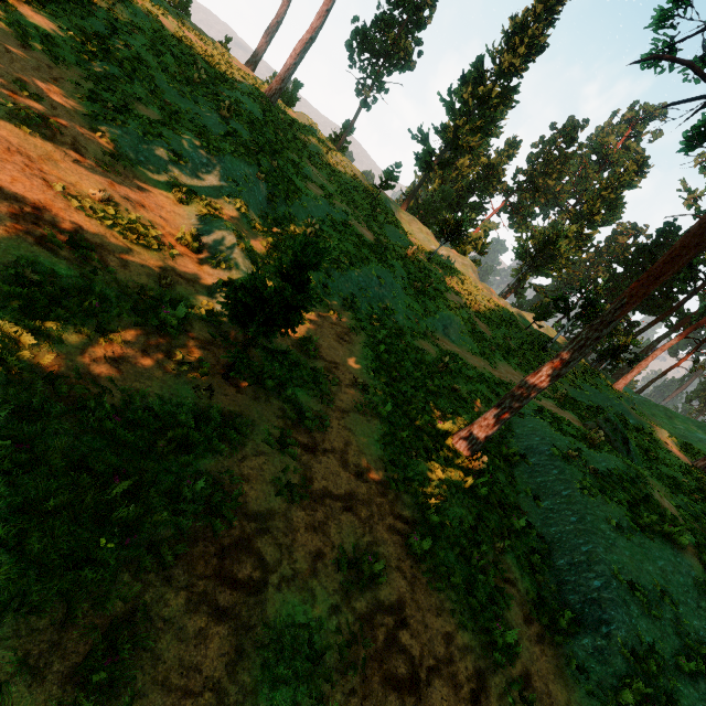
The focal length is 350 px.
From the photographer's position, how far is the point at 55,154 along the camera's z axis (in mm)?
8664

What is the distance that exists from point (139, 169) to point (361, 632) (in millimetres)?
13683

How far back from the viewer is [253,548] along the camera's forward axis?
547 centimetres

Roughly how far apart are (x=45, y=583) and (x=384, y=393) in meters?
9.05

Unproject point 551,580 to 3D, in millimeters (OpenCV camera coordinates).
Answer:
(5193, 5974, 9258)

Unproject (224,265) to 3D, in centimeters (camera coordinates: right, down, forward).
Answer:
(-373, -255, 1026)

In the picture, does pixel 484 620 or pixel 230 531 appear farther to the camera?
pixel 484 620

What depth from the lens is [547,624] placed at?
8.24 metres

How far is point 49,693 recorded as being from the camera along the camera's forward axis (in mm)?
3195

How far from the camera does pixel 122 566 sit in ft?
13.8

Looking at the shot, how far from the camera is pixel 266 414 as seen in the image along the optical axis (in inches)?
303

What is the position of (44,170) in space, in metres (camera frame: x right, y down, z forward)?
(-7.02, -4.16, 8.04)

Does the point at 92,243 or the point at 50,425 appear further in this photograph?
the point at 92,243

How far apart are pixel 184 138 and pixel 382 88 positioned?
41126 millimetres

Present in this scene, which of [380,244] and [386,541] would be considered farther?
[380,244]

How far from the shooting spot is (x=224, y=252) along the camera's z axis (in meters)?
10.7

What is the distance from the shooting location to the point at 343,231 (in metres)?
19.0

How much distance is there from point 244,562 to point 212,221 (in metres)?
9.91

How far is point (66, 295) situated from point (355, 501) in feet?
22.3

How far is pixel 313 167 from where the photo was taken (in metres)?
26.1

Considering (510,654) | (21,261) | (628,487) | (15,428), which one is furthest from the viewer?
(628,487)

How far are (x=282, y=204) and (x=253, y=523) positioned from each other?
1471 cm

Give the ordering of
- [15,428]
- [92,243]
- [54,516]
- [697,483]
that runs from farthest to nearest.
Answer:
[697,483] → [92,243] → [15,428] → [54,516]
